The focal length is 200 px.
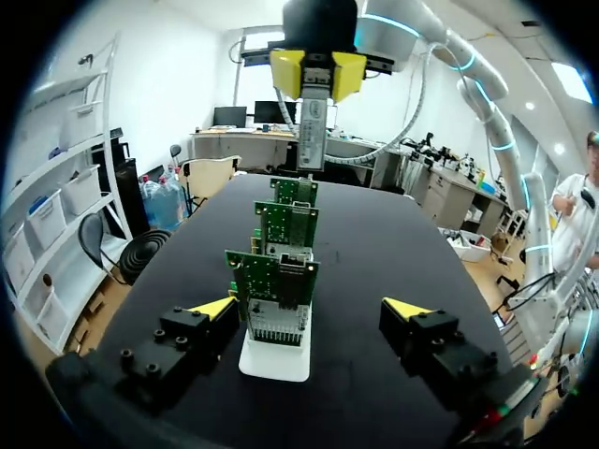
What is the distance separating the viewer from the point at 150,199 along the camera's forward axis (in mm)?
1341

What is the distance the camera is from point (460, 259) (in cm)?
39.6

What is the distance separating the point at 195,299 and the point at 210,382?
125mm

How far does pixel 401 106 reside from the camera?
2.375 meters

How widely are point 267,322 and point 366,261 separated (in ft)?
0.830

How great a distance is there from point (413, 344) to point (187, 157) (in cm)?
306.5

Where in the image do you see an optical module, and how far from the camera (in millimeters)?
[312,131], 88 millimeters

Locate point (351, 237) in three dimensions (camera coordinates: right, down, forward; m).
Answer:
(0.094, 0.018, 0.426)

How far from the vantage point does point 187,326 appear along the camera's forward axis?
0.060 meters

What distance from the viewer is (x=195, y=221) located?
40.4 cm

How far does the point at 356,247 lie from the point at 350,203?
214 mm

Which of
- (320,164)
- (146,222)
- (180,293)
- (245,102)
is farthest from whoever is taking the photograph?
(245,102)

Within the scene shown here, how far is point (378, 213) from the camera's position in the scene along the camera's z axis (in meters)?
0.545

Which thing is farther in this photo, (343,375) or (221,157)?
(221,157)

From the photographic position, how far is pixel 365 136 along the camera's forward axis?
2684mm

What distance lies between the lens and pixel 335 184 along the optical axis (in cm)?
70.2

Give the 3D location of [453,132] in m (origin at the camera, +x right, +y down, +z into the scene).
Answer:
(2.298, -1.531, 2.215)

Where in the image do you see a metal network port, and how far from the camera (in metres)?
[294, 263], 0.125 metres

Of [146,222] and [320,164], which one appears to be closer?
[320,164]
